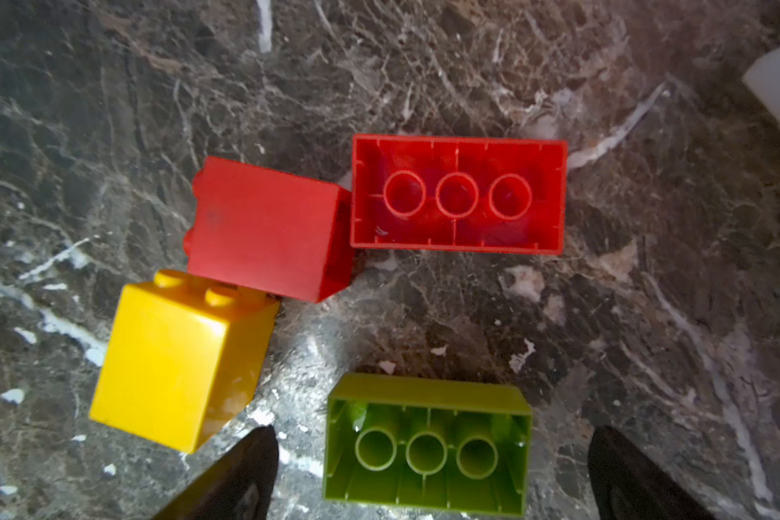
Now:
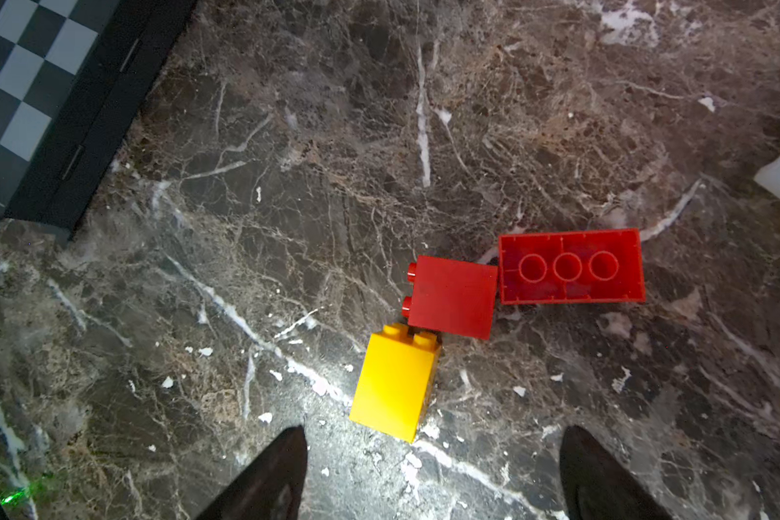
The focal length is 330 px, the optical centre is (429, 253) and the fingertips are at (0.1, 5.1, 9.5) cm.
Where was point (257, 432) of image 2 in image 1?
[1, 416]
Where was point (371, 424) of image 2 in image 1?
[127, 425]
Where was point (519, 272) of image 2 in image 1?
[383, 199]
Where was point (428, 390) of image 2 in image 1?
[220, 376]
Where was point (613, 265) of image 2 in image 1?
[524, 197]
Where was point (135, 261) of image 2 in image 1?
out of view
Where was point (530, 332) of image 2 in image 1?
[408, 289]
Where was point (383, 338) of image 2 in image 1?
[147, 294]
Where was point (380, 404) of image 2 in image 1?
[138, 397]
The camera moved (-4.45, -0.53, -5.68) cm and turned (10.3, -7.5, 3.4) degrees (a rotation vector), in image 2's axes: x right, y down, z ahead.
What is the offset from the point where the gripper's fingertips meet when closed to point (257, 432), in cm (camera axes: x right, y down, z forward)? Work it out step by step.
In image 1: (1, 416)
Lens distortion: small
Corrected for the turn = (1, 416) rotated by (-10.3, 7.5, -3.4) degrees = (74, 490)
Shift in x = 74 - 257 = -183 px
Pixels from centre = 74 - 429 = -355 px
Depth = (focal length × move right - pixels from centre × move ahead) / shift = (330 × (-4.45) - (-355) × (-5.68)) / (-183) = (-1468.5 - 2016.4) / (-183) = -3484.9 / (-183) = 19.0 cm
Right of the camera ≈ -9.9 cm
Down from the camera ≈ 9.5 cm
From the fingertips = (right, down, depth) - fingertips = (-9.9, 9.5, 19.0) - (0.1, 5.1, 9.5) = (-10.0, 4.4, 9.5) cm
Between the fingers? no
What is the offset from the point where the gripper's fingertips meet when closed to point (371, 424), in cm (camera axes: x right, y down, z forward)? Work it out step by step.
In image 1: (127, 425)
Lens distortion: small
Corrected for the turn = (127, 425) rotated by (-10.3, 7.5, -3.4) degrees = (181, 502)
Shift in x = 181 - 371 = -190 px
Pixels from centre = 181 - 429 = -248 px
Depth = (focal length × move right - pixels from centre × move ahead) / shift = (330 × (-4.45) - (-248) × (-5.68)) / (-190) = (-1468.5 - 1408.64) / (-190) = -2877.14 / (-190) = 15.1 cm
Right of the camera ≈ -2.7 cm
Down from the camera ≈ 7.3 cm
From the fingertips = (right, down, depth) - fingertips = (-2.7, 7.3, 15.1) - (0.1, 5.1, 9.5) = (-2.8, 2.2, 5.6) cm
Between the fingers? no
